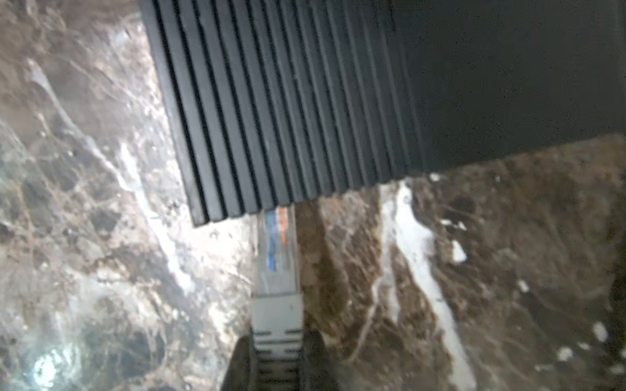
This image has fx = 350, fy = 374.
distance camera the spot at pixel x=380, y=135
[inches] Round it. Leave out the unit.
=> 3
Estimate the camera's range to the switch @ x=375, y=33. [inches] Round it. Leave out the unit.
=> 3
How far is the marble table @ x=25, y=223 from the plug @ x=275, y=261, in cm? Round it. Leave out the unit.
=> 9
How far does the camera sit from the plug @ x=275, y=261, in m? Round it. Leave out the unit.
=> 0.09
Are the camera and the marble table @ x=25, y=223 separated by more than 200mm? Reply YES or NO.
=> NO
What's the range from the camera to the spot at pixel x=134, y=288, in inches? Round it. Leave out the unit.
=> 4
